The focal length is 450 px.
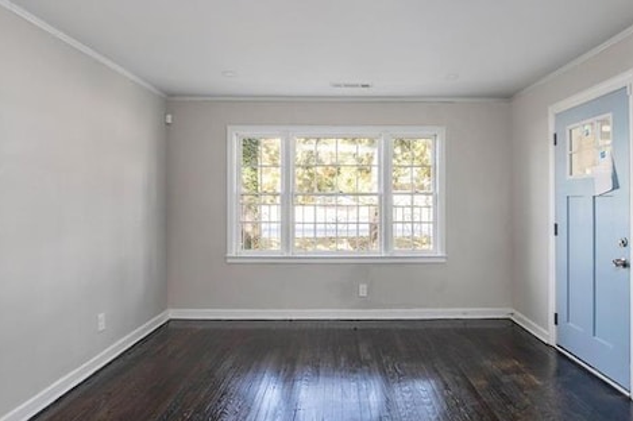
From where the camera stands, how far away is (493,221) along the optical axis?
4995 mm

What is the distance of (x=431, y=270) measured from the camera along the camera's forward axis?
5018 mm

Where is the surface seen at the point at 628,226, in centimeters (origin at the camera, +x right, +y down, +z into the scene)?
(215, 11, 297)

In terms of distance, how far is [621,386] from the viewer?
3050 mm

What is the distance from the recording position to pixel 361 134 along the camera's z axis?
16.6 ft

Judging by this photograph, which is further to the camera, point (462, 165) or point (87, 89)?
point (462, 165)

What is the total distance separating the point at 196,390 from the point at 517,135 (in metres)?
4.02

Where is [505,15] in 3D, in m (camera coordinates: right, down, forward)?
(1.19, -1.22, 2.71)

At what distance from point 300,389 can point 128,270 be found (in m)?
2.04

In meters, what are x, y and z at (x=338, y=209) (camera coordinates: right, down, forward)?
(0.26, -0.01, 5.14)

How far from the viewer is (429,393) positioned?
122 inches

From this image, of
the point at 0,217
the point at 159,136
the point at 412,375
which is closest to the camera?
the point at 0,217

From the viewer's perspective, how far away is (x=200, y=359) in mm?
3868

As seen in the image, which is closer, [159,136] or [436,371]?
[436,371]

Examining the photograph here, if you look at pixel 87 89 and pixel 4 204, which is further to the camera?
pixel 87 89

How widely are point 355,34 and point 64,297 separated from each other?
276 cm

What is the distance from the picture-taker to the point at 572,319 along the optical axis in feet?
12.2

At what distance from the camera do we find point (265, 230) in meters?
5.19

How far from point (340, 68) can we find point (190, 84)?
1618 mm

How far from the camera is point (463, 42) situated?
126 inches

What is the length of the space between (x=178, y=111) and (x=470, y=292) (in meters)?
3.88

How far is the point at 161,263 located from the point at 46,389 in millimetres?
1986

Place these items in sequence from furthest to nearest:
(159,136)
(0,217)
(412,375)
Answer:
(159,136), (412,375), (0,217)
